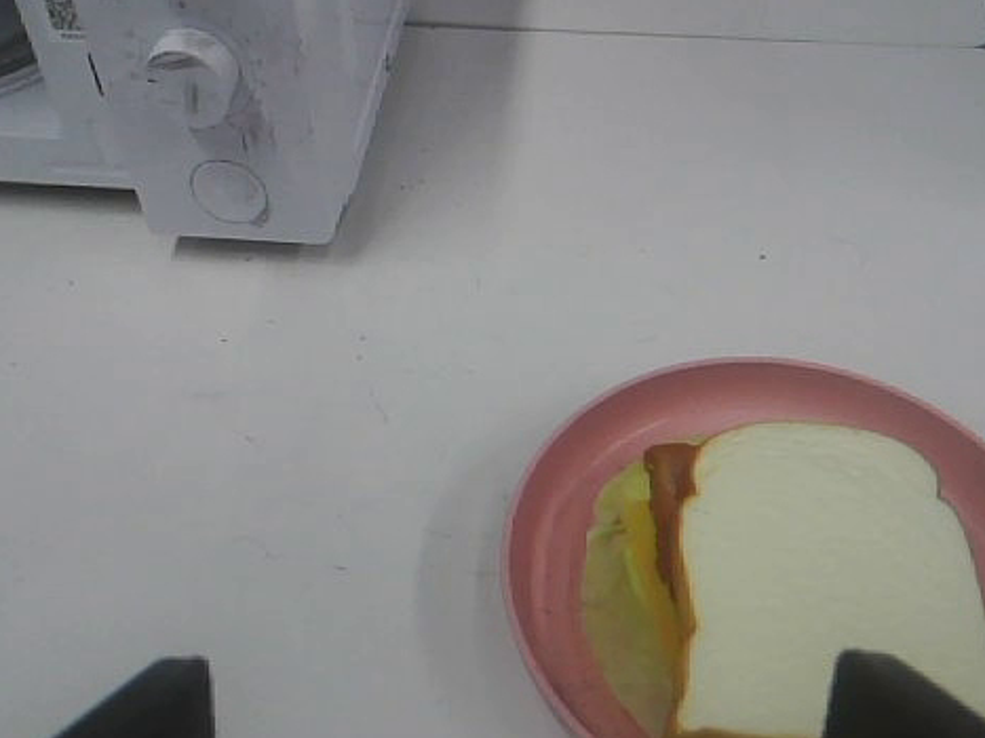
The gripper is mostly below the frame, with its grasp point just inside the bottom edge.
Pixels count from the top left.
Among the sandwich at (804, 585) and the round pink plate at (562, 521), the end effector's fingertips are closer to the sandwich.
